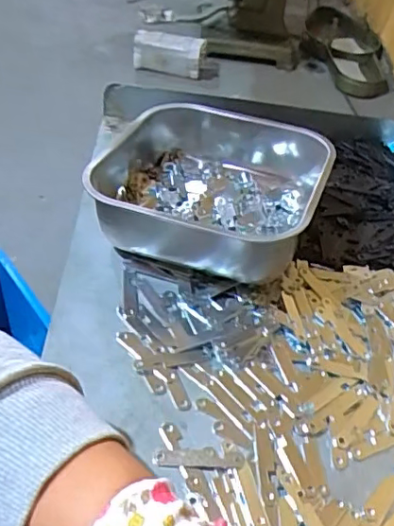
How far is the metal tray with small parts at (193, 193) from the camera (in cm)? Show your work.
Edges: (90, 161), (312, 218)
Real span ≈ 19.7 cm
Apparent span = √((312 - 90)² + (218 - 161)²) = 229 px
Focal length ≈ 570 px
Depth = focal length × real span / apparent span = 570 × 19.7 / 229 = 49.0 cm
